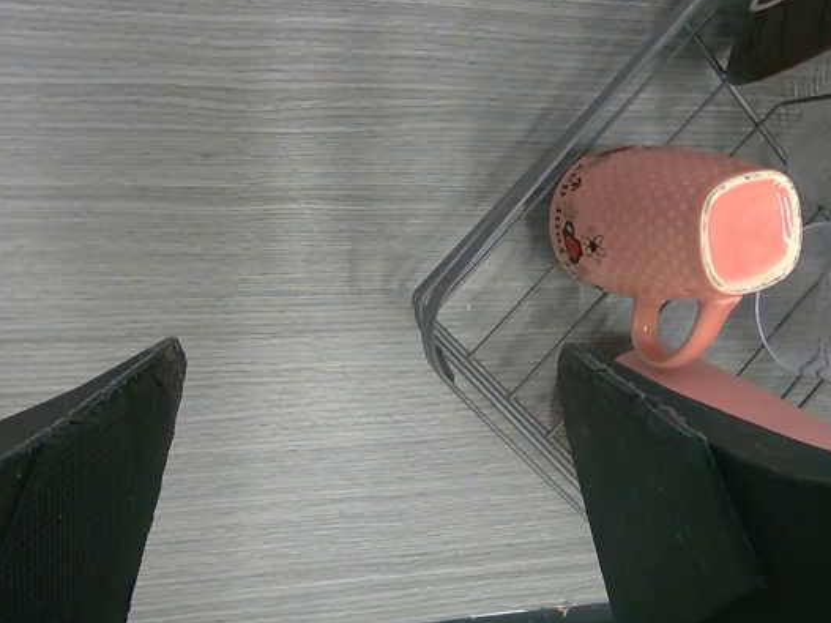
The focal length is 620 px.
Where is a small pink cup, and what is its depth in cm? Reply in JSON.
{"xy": [653, 224], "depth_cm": 23.5}
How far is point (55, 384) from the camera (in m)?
0.284
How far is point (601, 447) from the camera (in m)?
0.121
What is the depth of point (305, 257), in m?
0.299
